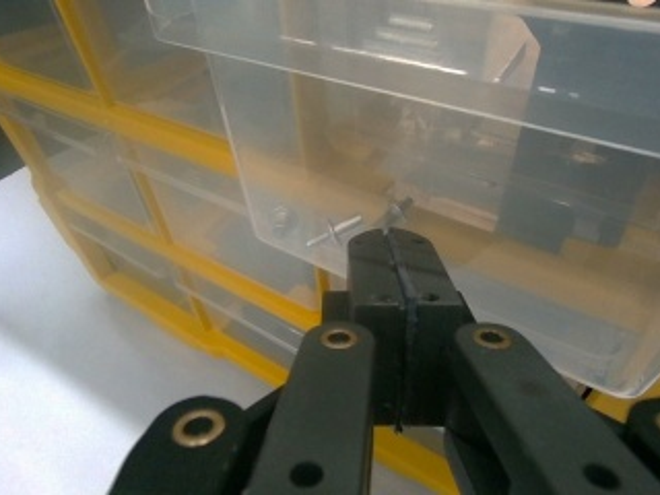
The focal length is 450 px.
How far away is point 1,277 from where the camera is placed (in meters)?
0.450

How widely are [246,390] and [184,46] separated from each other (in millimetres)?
259

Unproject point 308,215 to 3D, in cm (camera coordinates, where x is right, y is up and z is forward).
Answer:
(-0.8, 1.2, 17.1)

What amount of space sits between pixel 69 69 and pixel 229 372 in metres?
0.235

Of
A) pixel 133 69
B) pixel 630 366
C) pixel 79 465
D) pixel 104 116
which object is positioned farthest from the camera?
pixel 79 465

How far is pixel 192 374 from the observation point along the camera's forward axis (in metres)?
0.359

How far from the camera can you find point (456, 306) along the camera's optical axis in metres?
0.081

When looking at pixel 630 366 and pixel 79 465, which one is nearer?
pixel 630 366

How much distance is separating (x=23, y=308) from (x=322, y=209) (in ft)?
1.259

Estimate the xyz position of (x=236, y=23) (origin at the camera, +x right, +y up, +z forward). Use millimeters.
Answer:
(-26, 61, 123)

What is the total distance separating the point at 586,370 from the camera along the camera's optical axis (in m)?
0.124

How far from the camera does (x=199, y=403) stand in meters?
0.062

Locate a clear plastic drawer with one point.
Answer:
[487, 207]

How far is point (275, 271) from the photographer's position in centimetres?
23.7

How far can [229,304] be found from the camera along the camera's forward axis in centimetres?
27.5

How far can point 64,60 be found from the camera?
0.222m

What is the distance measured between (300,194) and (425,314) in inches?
3.84

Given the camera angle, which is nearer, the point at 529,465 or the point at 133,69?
the point at 529,465
